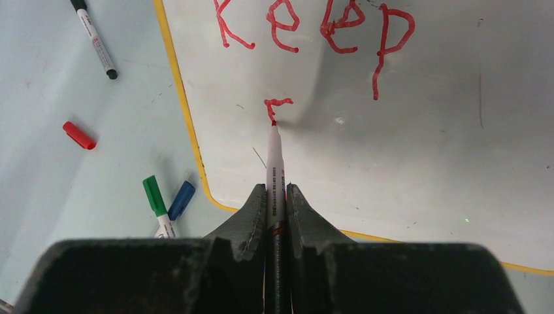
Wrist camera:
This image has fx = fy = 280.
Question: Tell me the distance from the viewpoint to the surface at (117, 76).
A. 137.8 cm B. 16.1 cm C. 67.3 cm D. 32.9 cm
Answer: D

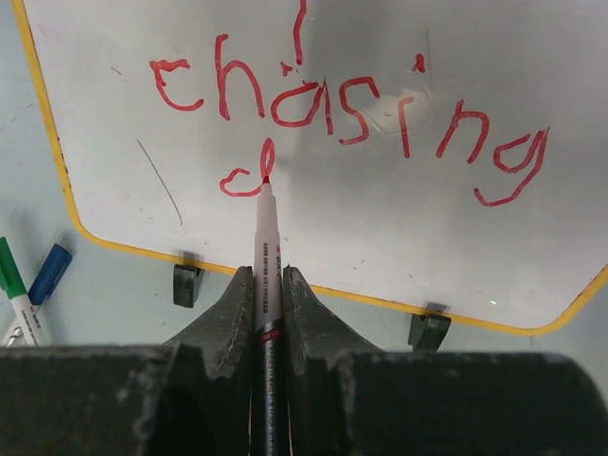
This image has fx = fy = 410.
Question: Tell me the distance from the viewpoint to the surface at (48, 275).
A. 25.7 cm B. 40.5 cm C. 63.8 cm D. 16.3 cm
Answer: A

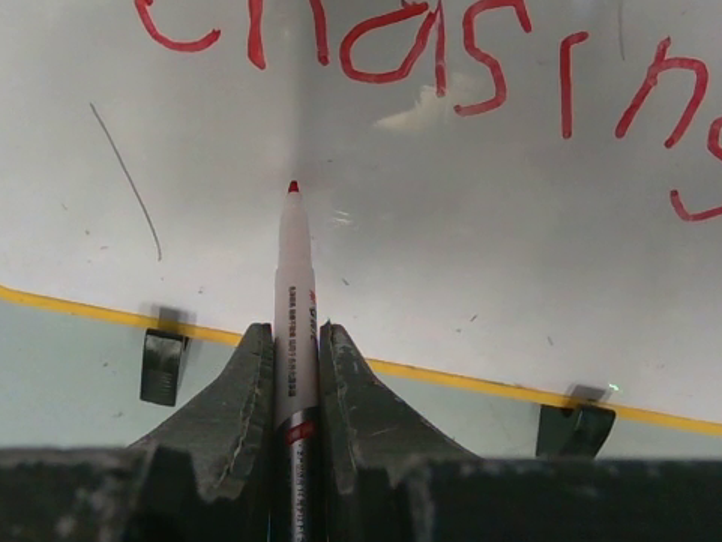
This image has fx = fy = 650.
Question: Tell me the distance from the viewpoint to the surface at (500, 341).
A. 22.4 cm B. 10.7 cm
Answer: A

